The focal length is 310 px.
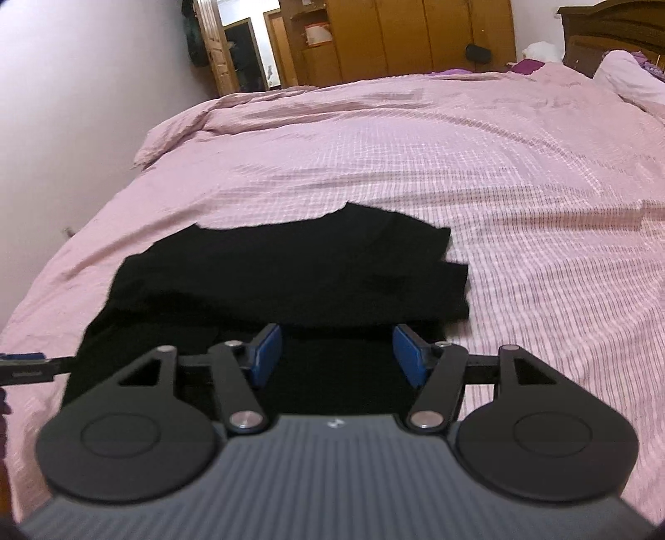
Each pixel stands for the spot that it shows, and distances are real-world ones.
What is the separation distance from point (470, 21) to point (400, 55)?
76.6cm

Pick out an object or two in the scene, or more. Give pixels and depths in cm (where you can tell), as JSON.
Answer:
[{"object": "pink bed cover", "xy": [519, 175], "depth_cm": 42.2}, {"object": "pillow", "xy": [627, 79]}, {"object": "dark headboard", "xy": [611, 29]}]

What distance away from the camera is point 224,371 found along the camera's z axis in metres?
0.08

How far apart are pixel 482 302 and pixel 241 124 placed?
96.0 centimetres

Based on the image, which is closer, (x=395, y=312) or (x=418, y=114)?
(x=395, y=312)

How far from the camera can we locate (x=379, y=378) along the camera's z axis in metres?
0.24

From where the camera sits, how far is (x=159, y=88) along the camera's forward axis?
2.03m

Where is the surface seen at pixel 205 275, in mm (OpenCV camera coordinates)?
(-175, 25, 383)

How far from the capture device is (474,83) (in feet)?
3.13

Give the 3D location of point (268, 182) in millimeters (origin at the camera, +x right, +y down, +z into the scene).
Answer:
(-127, -137, 549)

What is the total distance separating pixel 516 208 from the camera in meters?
0.36

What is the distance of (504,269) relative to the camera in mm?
299

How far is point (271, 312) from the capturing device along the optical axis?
0.31 metres

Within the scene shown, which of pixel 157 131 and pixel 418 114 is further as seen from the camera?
pixel 157 131

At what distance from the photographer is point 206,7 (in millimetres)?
2059

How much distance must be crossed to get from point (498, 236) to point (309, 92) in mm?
944

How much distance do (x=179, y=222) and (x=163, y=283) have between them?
0.21 m

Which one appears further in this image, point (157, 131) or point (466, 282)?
point (157, 131)
